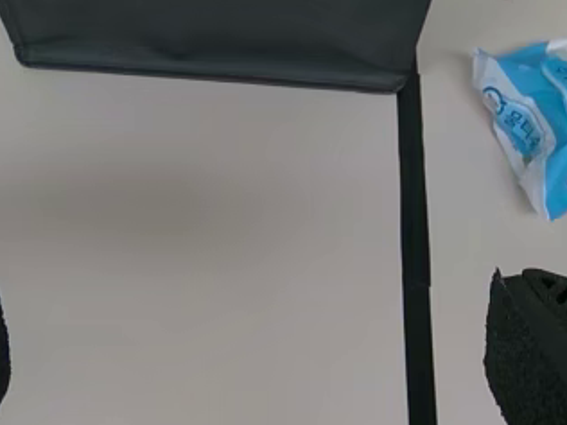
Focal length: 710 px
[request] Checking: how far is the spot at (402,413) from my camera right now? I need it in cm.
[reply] Approx. 42.8 cm.
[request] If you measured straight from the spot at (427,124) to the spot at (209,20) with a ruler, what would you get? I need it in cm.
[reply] Approx. 17.6 cm.
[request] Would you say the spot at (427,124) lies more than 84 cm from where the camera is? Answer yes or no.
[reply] No.
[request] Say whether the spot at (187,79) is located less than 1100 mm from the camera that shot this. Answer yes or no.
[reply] Yes.
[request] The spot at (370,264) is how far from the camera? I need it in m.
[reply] Approx. 0.474 m.
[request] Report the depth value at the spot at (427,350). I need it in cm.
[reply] Approx. 44.8 cm.
